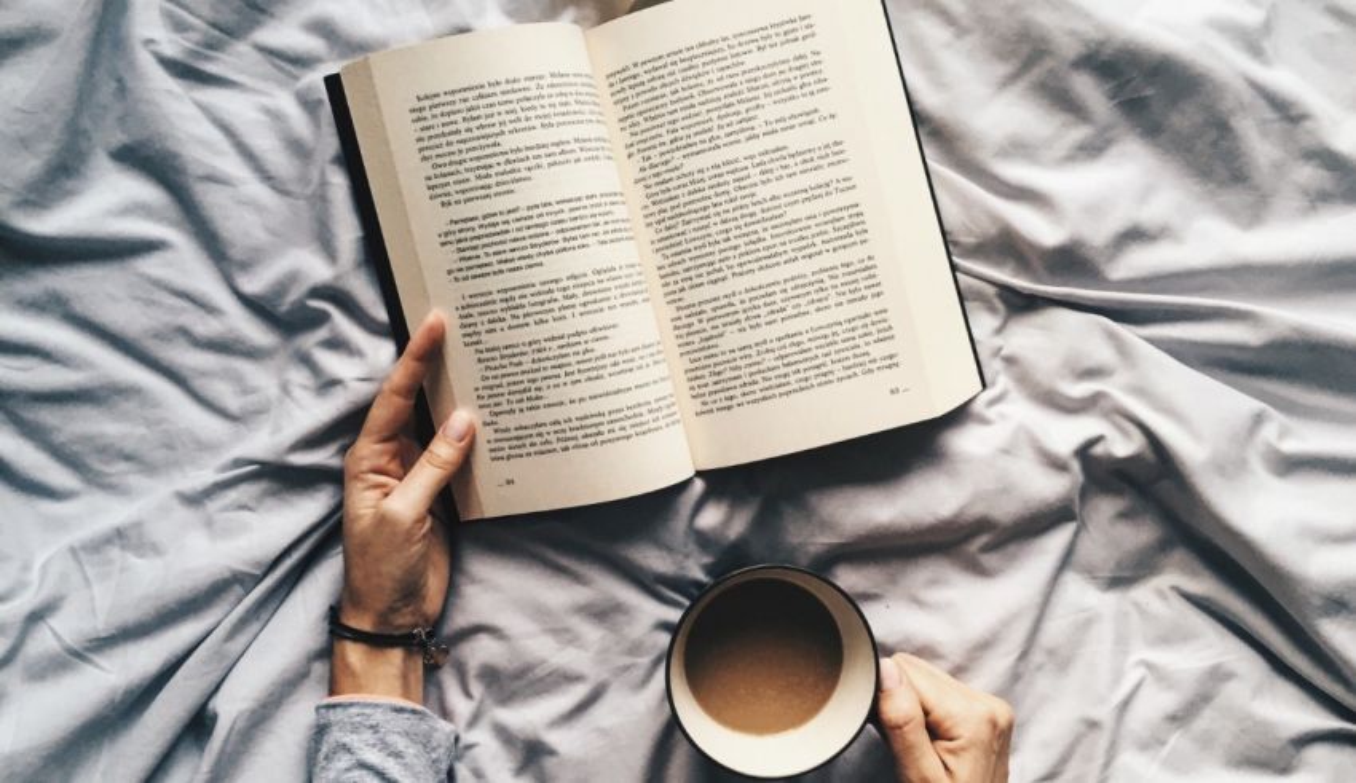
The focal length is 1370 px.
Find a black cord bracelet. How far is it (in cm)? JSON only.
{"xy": [393, 640], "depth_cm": 58.0}
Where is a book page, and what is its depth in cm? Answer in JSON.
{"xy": [520, 263], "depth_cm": 56.3}
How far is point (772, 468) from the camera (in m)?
0.603
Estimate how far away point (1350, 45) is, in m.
0.603
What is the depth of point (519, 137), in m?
0.559
